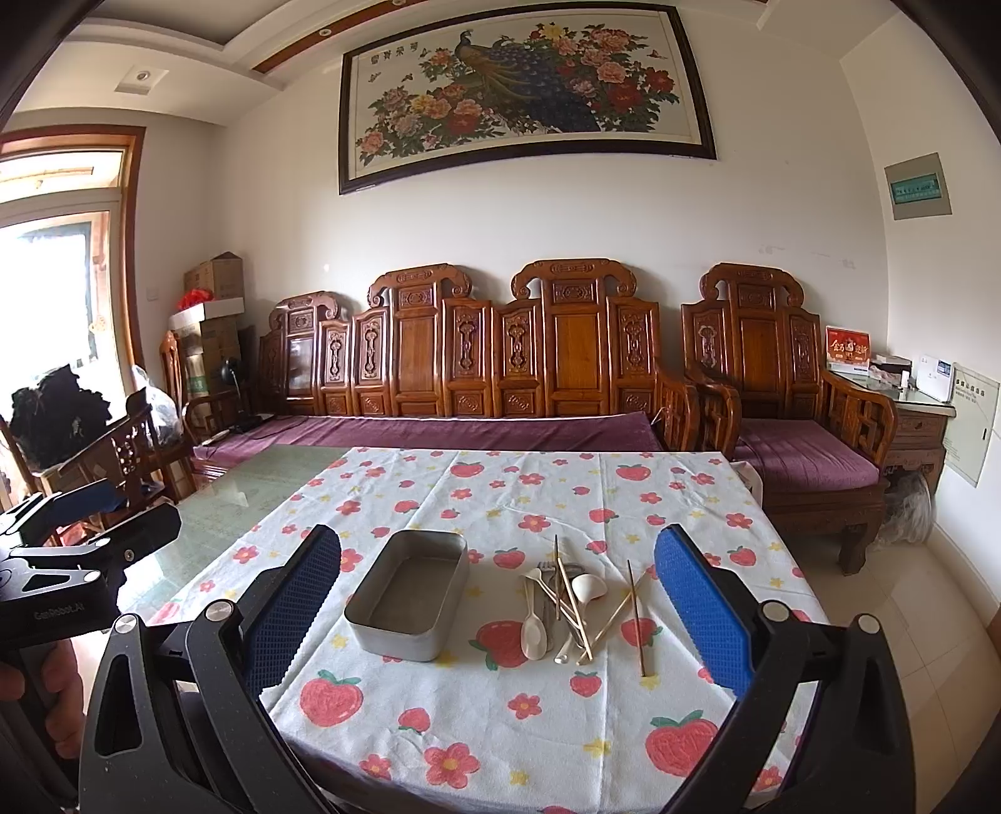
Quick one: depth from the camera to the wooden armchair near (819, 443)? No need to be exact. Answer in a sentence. It's roughly 1020 mm from the lens.
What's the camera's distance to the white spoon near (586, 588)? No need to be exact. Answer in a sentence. I'd say 472 mm.
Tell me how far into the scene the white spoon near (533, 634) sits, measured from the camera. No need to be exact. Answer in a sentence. The depth is 412 mm.
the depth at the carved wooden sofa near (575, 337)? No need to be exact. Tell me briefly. Depth: 1525 mm.
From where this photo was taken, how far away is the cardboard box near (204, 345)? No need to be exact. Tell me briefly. Looks like 1617 mm.
